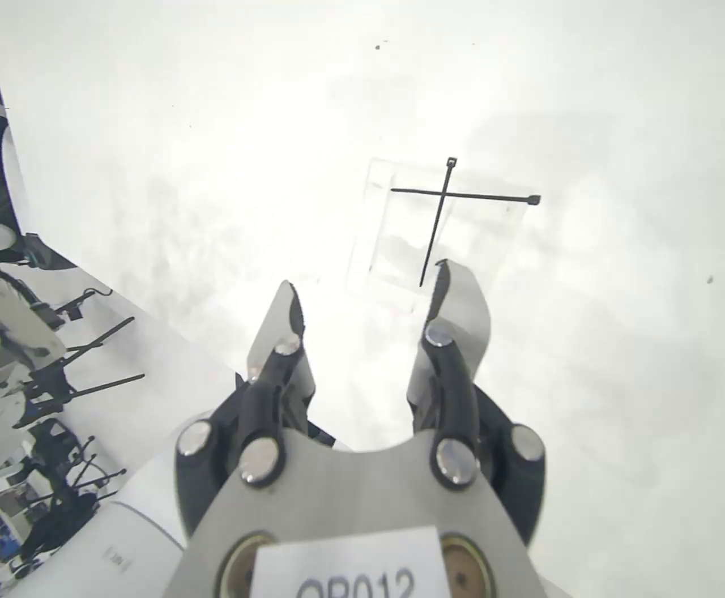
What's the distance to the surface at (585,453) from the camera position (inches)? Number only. 7.6
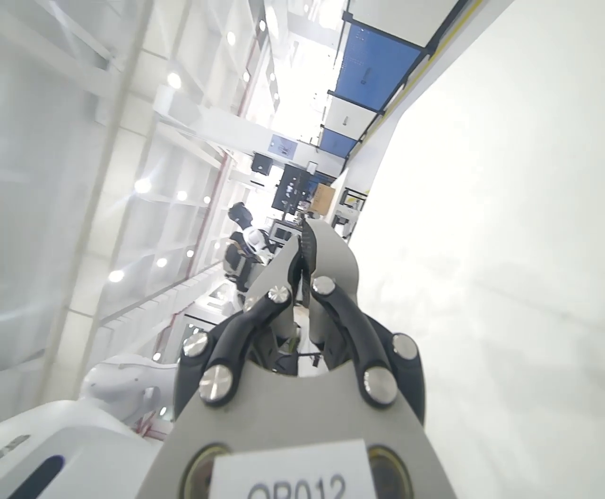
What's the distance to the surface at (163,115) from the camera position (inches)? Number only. 152.2
